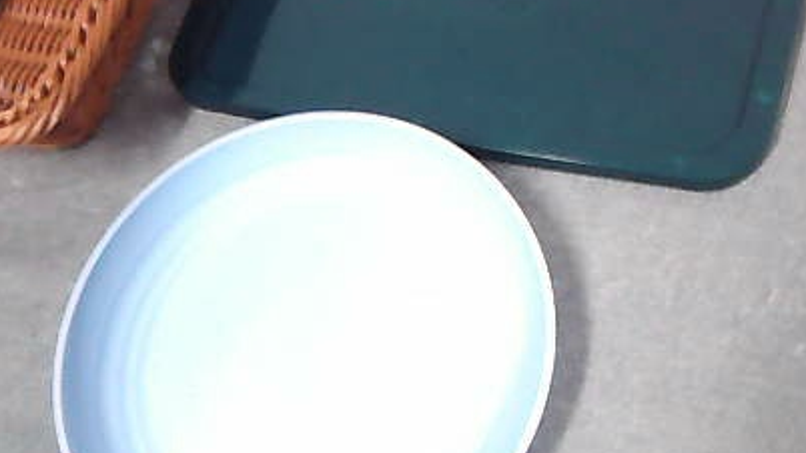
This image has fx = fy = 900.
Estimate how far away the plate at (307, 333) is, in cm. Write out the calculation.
Actual span ≈ 19.4 cm
Edges: (65, 320), (547, 393)
Span in the image = sqrt((547 - 65)^2 + (393 - 320)^2) = 487 px
Depth = focal length * actual span / span in the image = 900 * 19.4 / 487 = 35.9 cm
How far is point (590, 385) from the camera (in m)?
0.335
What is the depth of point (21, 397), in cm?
39.0
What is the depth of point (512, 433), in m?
0.328
